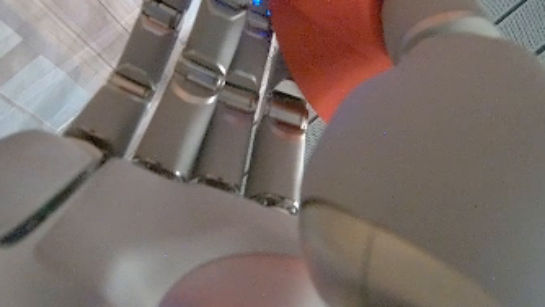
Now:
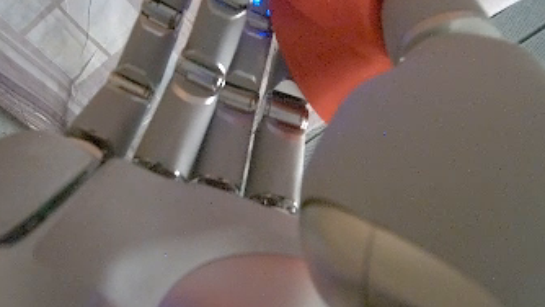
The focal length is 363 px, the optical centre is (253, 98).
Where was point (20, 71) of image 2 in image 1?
out of view
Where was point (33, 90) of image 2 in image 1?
out of view
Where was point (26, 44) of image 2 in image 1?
out of view
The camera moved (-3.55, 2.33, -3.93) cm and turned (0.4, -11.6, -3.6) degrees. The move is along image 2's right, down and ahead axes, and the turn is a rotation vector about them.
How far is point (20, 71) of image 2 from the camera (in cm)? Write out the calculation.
In image 1: out of view, so can't triangulate
Depth ≈ 62.6 cm
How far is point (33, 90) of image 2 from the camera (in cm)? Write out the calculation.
In image 1: out of view, so can't triangulate
Depth ≈ 65.1 cm
